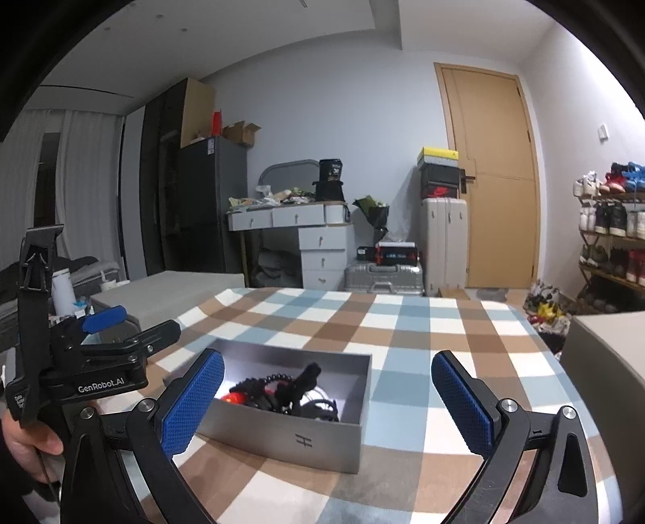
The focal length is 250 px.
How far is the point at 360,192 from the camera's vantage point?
6.598 feet

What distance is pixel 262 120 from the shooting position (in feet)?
6.690

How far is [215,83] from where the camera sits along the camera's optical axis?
203.9 centimetres

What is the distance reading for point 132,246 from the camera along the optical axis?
2293 millimetres

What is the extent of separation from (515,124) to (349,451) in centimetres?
265.1

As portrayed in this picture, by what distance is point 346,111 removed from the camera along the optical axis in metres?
1.839

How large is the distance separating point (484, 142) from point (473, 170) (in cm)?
30.7

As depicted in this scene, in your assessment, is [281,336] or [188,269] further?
[188,269]

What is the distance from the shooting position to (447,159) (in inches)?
56.09

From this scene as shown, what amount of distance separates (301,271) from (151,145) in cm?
226.1

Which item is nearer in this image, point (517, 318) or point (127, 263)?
point (517, 318)

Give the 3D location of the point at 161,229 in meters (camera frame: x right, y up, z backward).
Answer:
(-1.756, 0.525, -2.124)

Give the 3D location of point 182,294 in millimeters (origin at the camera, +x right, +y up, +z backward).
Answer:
(-346, -34, -512)

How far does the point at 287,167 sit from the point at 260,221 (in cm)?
62.7

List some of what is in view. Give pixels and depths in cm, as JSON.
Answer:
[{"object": "box", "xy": [299, 439], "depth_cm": 15.5}]

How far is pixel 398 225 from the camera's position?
2.010 meters

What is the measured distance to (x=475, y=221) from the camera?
1829 mm
